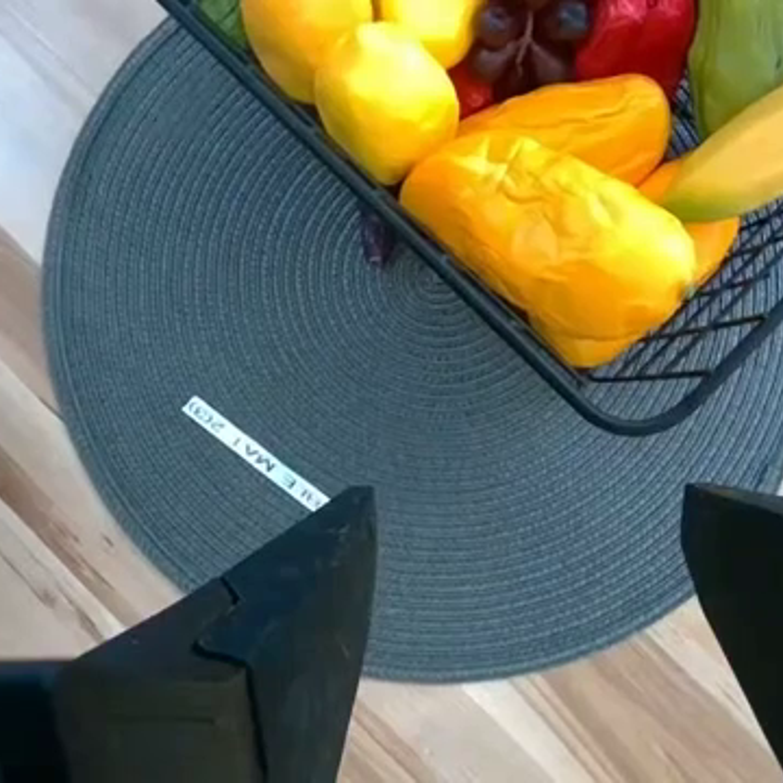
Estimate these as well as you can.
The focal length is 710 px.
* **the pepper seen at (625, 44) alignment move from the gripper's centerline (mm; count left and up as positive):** -54, 88
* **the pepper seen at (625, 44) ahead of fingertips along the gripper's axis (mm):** 223
